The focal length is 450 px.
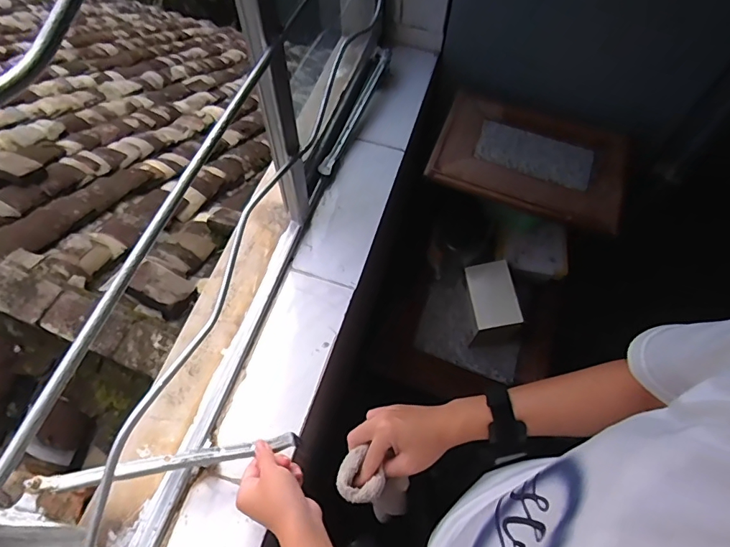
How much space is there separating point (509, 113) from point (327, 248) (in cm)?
45.4

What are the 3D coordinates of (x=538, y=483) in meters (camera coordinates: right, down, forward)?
(0.119, 0.145, 0.312)

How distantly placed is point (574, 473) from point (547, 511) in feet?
0.118

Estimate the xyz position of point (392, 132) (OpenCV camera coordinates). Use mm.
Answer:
(50, -253, 814)

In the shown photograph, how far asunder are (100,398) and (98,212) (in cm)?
90.0

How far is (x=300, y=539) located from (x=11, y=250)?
1.751 metres

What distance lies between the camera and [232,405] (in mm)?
566

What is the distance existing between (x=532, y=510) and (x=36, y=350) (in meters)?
1.561

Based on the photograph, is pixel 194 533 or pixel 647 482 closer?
pixel 647 482

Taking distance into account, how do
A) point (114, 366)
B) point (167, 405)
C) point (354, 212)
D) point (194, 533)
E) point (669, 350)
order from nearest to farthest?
1. point (669, 350)
2. point (194, 533)
3. point (167, 405)
4. point (354, 212)
5. point (114, 366)

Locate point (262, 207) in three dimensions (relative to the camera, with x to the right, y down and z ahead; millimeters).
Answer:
(-166, -107, 736)

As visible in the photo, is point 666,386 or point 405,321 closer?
point 666,386

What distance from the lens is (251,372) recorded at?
0.587 m

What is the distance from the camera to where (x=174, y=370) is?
0.413 m

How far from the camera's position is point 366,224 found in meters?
0.725

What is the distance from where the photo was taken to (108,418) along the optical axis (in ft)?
4.430

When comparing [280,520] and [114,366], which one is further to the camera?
[114,366]

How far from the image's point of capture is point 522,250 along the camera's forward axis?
0.916 metres

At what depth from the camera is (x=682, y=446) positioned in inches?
9.01

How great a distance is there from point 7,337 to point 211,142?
4.765 feet

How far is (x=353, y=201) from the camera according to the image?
0.742 metres

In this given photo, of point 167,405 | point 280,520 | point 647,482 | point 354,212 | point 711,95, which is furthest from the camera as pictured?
point 711,95

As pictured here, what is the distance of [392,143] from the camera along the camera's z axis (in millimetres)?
801
